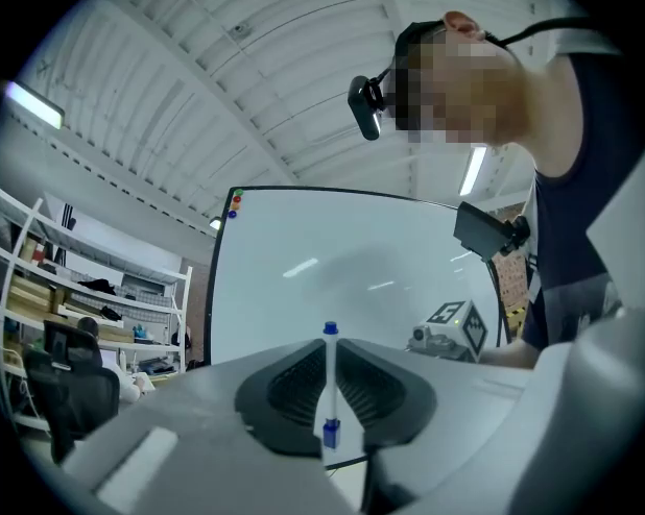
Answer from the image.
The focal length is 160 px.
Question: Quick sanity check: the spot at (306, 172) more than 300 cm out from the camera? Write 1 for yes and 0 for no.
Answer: 0

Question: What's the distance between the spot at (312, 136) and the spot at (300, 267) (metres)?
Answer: 1.482

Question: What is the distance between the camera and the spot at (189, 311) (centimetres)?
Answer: 365.4

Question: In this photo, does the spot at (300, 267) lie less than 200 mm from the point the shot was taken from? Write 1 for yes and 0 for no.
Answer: 0

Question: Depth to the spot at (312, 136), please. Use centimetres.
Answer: 129.2

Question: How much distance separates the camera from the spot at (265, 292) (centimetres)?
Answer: 37.8

